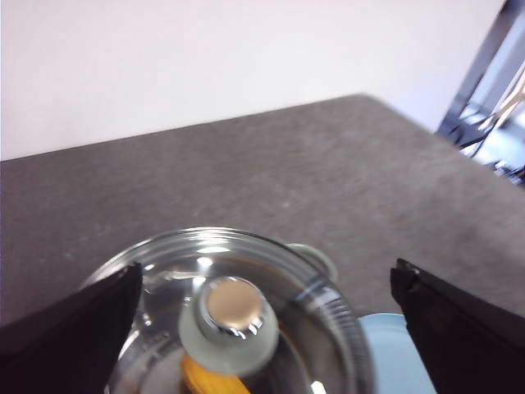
Input: fingertips to the lid at <254, 309>, full move in tool frame pls
a: 0.01 metres to the left; 0.09 metres down; 0.10 metres forward
b: 0.01 metres to the left; 0.09 metres up; 0.10 metres forward
Output: a
Input: Along the viewing direction, how far away is the plate at <399, 371>?
a: 0.21 metres
b: 0.02 metres
c: 0.10 metres
d: 0.05 metres
Output: c
Input: What lateral correction lines the TCP up with the plate at <399, 371>?
a: 0.04 metres to the left
b: 0.04 metres to the right
Output: b
